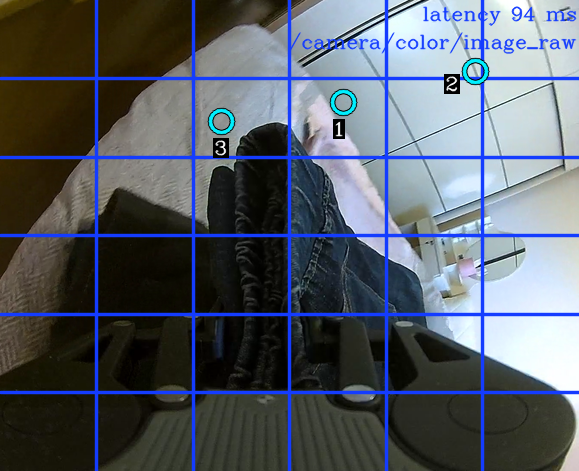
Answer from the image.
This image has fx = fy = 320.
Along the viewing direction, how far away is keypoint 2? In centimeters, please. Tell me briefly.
Around 165.0cm.
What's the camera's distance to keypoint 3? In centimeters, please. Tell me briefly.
Its depth is about 54.7cm.
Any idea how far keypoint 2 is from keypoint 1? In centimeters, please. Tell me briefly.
It comes to 96.8cm.
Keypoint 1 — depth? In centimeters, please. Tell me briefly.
Keypoint 1 sits about 197.8cm away.
